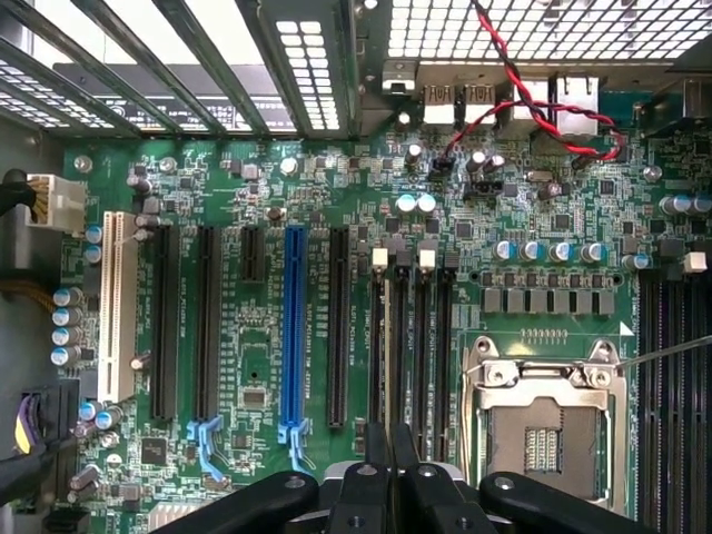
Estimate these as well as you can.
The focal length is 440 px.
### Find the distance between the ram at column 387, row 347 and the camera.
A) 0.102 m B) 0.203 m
B)

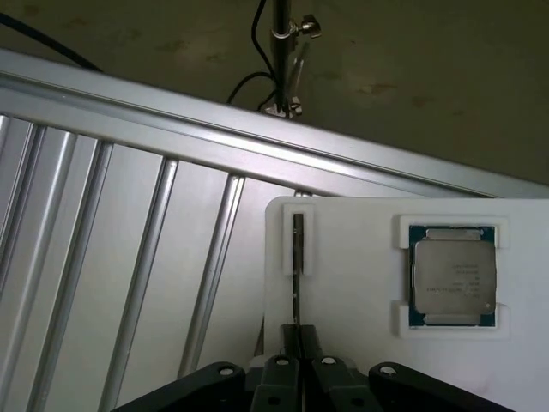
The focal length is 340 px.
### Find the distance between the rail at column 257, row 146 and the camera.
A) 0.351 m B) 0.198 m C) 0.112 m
B)

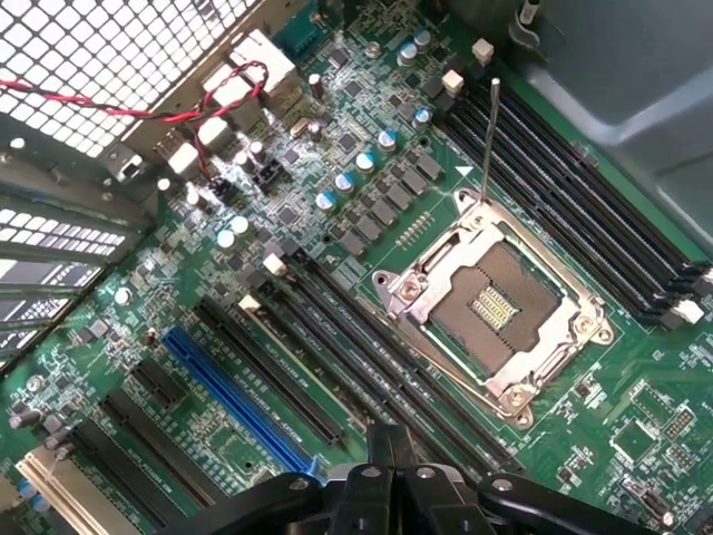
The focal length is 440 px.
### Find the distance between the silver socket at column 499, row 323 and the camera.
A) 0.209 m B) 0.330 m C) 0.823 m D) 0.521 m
A)

